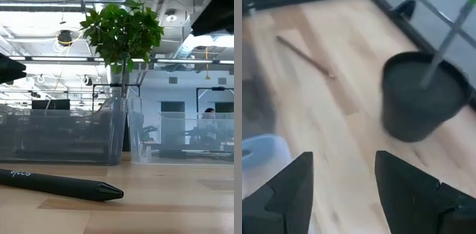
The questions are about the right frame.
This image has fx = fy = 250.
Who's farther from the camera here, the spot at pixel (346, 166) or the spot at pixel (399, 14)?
spot at pixel (399, 14)
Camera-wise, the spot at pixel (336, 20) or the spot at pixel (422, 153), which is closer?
spot at pixel (422, 153)
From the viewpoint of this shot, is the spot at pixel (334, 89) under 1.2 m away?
Yes.
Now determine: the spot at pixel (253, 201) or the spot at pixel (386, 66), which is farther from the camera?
spot at pixel (386, 66)
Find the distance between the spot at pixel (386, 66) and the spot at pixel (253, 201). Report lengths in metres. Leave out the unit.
0.333
